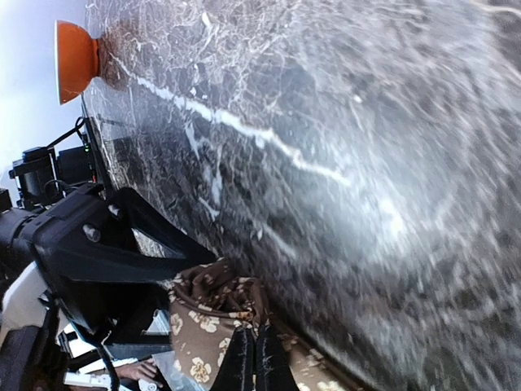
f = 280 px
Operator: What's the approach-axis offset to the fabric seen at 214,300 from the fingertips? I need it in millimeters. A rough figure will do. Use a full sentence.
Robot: The axial distance from the jaws to the fabric seen at 214,300 is 15 millimetres.
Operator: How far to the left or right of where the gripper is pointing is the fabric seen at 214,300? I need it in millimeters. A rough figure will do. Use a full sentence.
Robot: Measured sideways from the fingers, the position of the fabric seen at 214,300 is 16 millimetres left.
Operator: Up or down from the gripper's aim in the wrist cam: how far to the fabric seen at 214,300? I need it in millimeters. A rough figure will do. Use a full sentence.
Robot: The gripper-frame vertical offset from the gripper line to the fabric seen at 214,300 comes out to 4 millimetres up.
